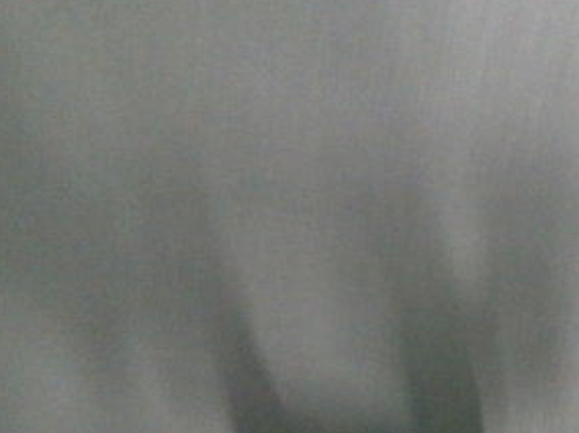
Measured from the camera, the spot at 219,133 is 16.6 cm away.
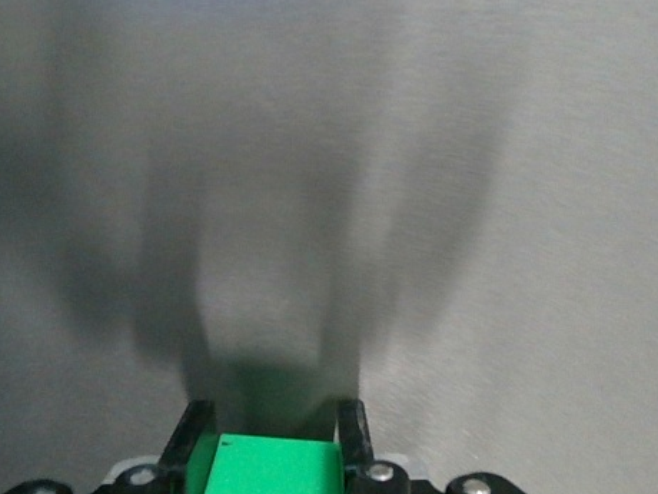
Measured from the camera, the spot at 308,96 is 14.1 cm away.
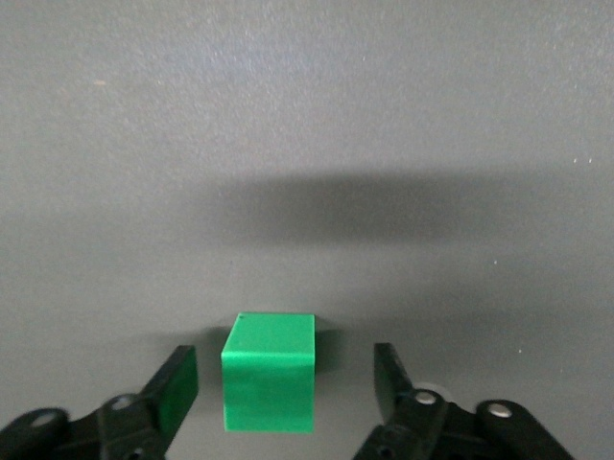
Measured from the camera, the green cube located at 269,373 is 14.0 cm away.
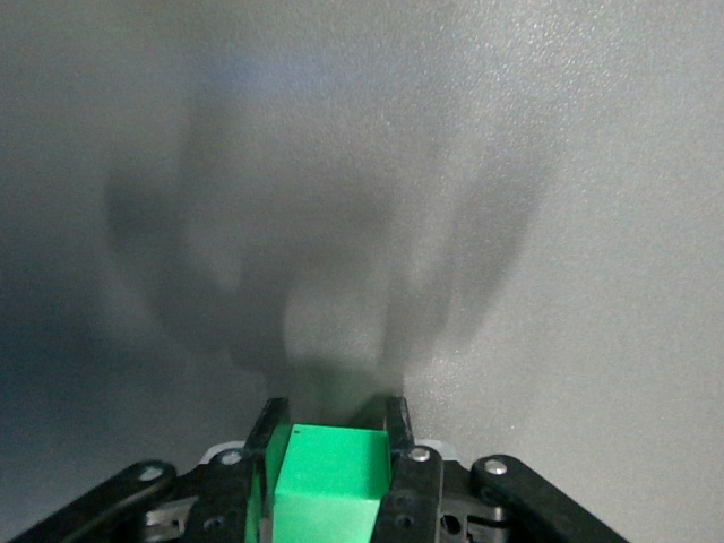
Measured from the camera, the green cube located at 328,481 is 13.1 cm away.
